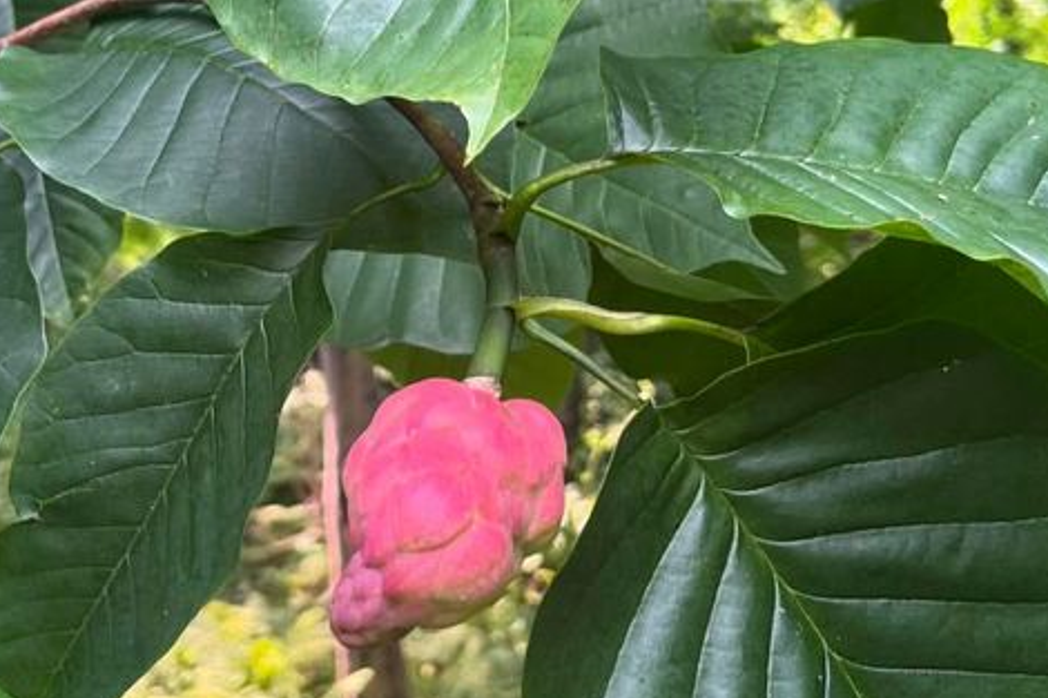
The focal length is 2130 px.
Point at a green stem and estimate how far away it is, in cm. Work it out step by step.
Location: (496, 308)
Edges: (489, 377), (502, 233)
Apparent size = sqrt((502 - 489)**2 + (377 - 233)**2) = 145 px
Real size ~ 3.3 cm
Depth = focal length * real size / apparent size = 2130 * 3.3 / 145 = 48.5 cm
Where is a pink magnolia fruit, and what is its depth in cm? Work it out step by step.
Location: (444, 505)
Edges: (351, 643), (513, 402)
Apparent size = sqrt((513 - 351)**2 + (643 - 402)**2) = 290 px
Real size ~ 6.0 cm
Depth = focal length * real size / apparent size = 2130 * 6.0 / 290 = 44.1 cm
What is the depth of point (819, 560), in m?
0.449
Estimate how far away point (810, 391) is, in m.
0.458
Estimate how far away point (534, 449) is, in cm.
45.4
